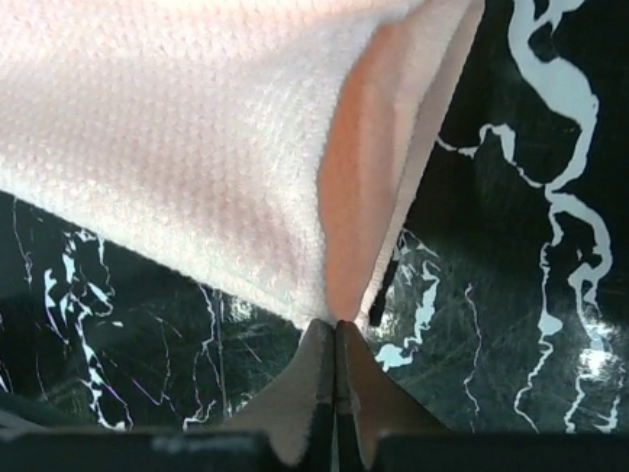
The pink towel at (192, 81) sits 7.1 in from the camera.
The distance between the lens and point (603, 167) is 6.0 in.
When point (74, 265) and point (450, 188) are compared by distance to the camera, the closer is point (450, 188).
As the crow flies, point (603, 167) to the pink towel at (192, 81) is 4.9 in.
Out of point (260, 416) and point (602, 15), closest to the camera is point (260, 416).
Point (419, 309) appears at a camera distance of 7.5 in.
